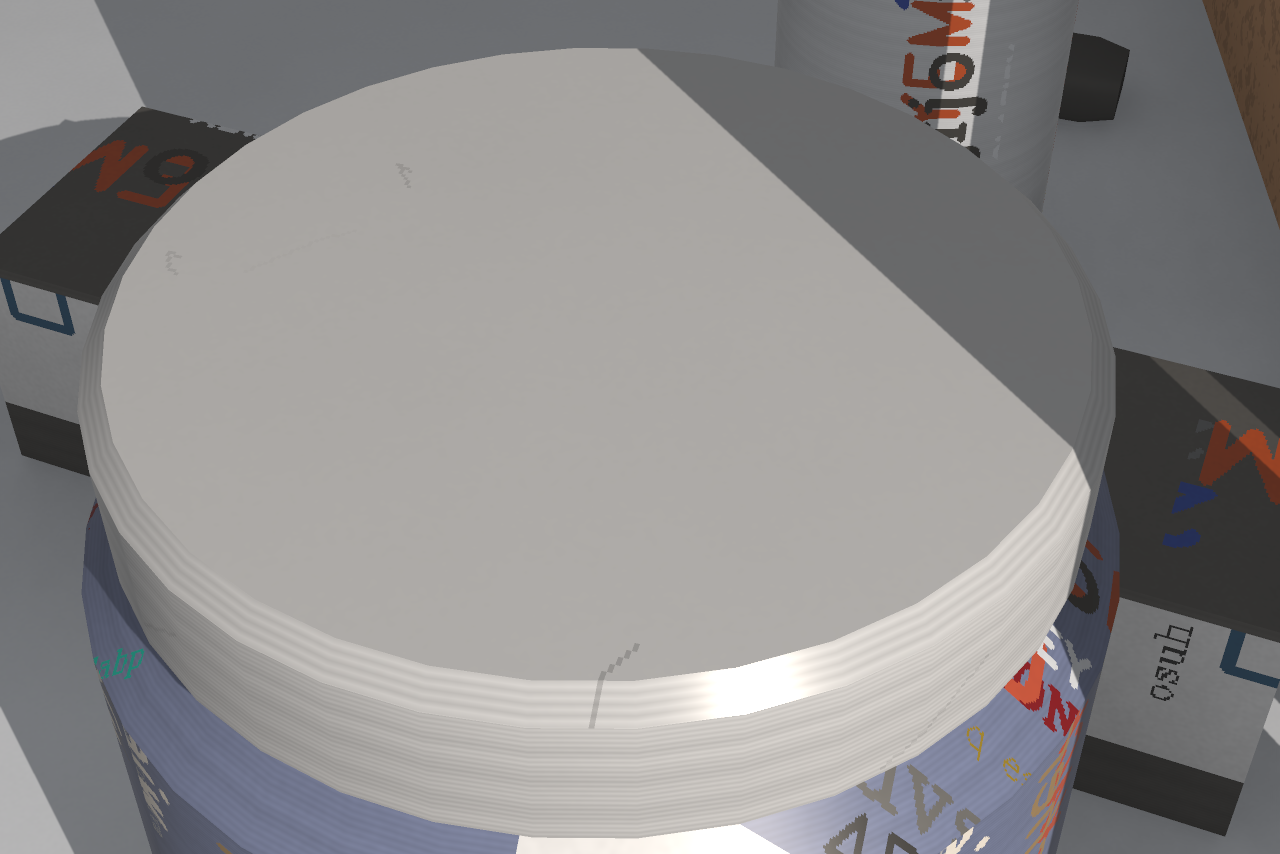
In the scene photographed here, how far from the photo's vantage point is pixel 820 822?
0.12 meters

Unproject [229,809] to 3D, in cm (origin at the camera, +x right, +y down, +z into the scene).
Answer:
(-2.8, 2.6, 12.8)

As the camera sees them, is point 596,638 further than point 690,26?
No

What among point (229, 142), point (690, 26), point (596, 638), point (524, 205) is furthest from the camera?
point (690, 26)

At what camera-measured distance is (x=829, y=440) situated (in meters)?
0.13

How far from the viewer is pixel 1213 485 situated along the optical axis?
230 mm

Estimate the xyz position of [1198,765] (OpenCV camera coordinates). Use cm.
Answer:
(6.8, 4.1, 23.0)

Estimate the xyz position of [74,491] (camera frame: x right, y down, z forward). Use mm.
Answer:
(-85, 10, 284)

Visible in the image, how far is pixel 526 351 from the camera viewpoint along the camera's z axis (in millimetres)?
134

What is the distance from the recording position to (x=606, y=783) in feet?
0.38

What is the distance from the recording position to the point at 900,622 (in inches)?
4.56

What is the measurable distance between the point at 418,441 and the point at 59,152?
0.809 ft

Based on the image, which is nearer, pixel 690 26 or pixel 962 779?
pixel 962 779

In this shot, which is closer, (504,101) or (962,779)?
(962,779)

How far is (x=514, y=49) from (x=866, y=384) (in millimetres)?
258

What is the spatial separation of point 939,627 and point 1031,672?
0.065 feet

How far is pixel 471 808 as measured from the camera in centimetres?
11.8

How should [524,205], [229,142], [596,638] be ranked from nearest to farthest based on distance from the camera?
[596,638], [524,205], [229,142]

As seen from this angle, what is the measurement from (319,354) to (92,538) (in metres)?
0.03

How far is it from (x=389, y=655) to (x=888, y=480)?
0.04 meters

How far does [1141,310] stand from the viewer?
1.033ft

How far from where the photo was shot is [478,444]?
0.13m

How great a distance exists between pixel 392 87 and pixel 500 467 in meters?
0.05
